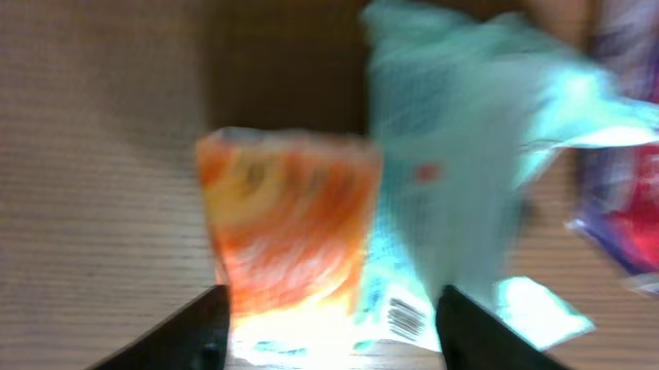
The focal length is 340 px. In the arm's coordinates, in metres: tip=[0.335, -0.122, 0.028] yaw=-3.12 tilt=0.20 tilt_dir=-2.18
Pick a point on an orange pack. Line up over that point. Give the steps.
Orange pack: pixel (291, 180)
Going straight down, the gripper lands at: (329, 303)
Error right in the picture ~ -0.010 m
Error up in the picture ~ 0.036 m
Picture right, in the arm's axes = (cos(yaw), sin(yaw)) = (cos(-3.12), sin(-3.12)) = (-1.000, -0.022)
Picture up, in the arm's axes = (-sin(yaw), cos(yaw)) = (0.022, -1.000)
Move = error right * picture right + error up * picture up = -0.010 * (-1.000, -0.022) + 0.036 * (0.022, -1.000) = (0.011, -0.036) m
New position = tip + move = (0.335, -0.122) + (0.011, -0.036) = (0.346, -0.158) m
Distance to move = sqrt(0.011**2 + (-0.036)**2) = 0.038 m
Lined up already (within 0.02 m)? 0.038 >= 0.02, so no
